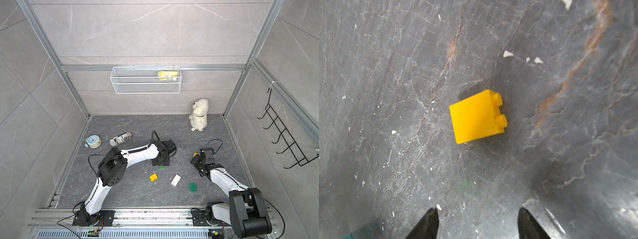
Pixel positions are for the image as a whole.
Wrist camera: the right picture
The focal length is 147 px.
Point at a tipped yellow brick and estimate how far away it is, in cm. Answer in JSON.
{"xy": [477, 117], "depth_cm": 11.5}
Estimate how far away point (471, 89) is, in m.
0.134
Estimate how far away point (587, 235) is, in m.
0.095
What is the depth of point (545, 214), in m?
0.107
